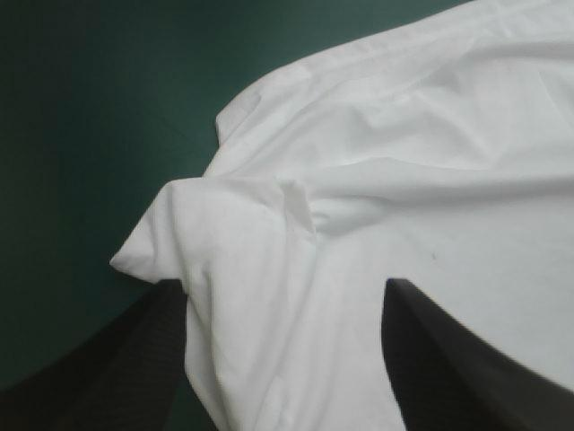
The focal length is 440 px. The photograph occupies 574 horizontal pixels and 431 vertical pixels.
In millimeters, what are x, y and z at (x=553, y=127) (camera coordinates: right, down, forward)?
(220, -54, 366)

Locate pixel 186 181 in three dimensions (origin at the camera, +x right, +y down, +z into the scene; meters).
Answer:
(-0.072, -0.009, 0.328)

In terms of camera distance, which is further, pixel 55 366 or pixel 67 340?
pixel 67 340

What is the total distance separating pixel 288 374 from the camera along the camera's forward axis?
0.306 metres

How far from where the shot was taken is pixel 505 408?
6.4 cm

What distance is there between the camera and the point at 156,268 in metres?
0.320

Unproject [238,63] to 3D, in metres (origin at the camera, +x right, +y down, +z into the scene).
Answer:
(-0.038, -0.109, 0.371)

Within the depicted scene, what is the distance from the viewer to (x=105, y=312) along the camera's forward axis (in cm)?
31.4

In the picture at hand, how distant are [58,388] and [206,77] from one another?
32.4 centimetres

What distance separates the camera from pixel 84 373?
73 mm

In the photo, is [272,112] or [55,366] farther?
[272,112]

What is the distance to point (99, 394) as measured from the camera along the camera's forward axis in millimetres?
68

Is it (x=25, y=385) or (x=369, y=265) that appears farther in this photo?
(x=369, y=265)

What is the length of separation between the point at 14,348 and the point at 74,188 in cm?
11.7

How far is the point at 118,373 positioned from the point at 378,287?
0.271 meters

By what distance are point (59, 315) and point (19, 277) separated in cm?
4.1

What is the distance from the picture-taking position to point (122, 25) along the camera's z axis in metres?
0.377

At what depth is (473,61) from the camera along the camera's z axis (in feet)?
1.252

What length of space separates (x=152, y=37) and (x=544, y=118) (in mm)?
331

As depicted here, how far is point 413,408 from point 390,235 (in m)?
0.246

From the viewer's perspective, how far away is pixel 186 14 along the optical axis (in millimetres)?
382
